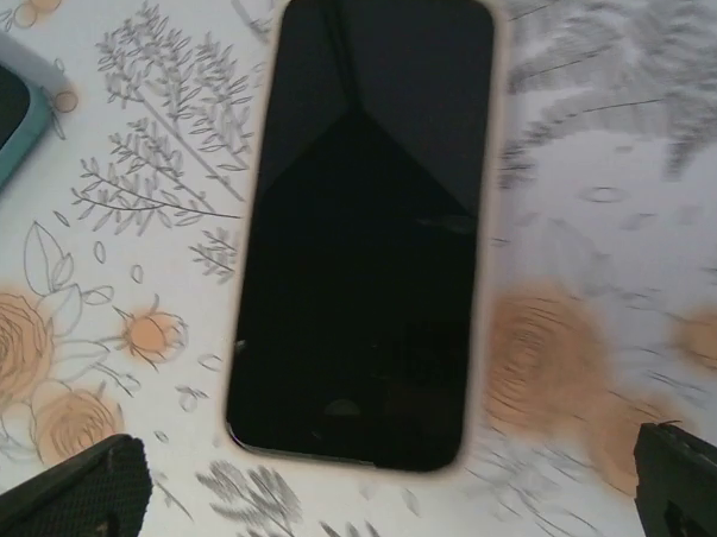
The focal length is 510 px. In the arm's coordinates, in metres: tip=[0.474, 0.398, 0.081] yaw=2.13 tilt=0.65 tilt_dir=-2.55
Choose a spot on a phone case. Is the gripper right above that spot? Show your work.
Phone case: pixel (476, 368)
Where the gripper would land: (401, 435)
Offset right in the image ≈ 0.022 m
Offset up in the image ≈ 0.018 m
Image right, in the arm's axes = (cos(yaw), sin(yaw)) = (cos(2.13), sin(2.13)) = (-0.531, 0.848)
Image up, in the arm's axes = (-sin(yaw), cos(yaw)) = (-0.848, -0.531)
Move = offset right × image right + offset up × image up = 0.022 × (-0.531, 0.848) + 0.018 × (-0.848, -0.531) = (-0.027, 0.009) m
New position = tip + move = (0.474, 0.398) + (-0.027, 0.009) = (0.447, 0.407) m
Length of the move = √((-0.027)² + 0.009²) = 0.028 m
Lined up (within 0.02 m)? 0.028 ≥ 0.02, so no
